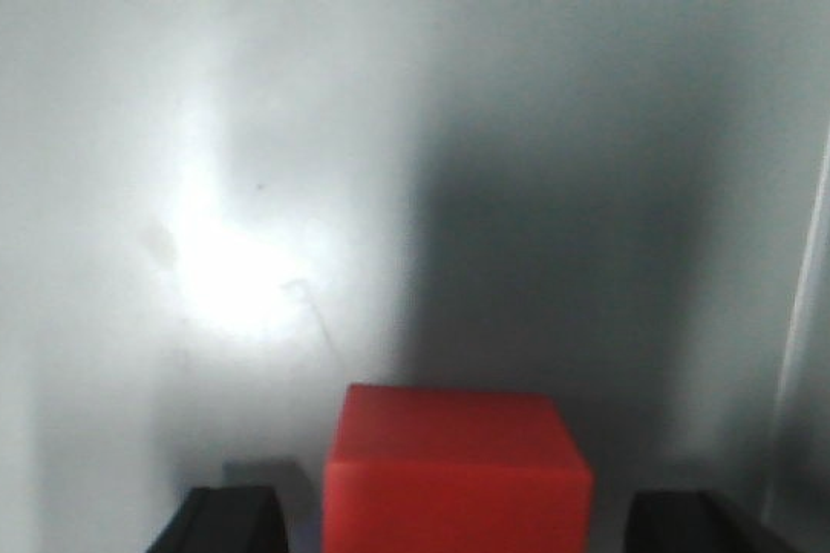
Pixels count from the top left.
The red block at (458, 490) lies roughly 3.0 centimetres from the fingertips.
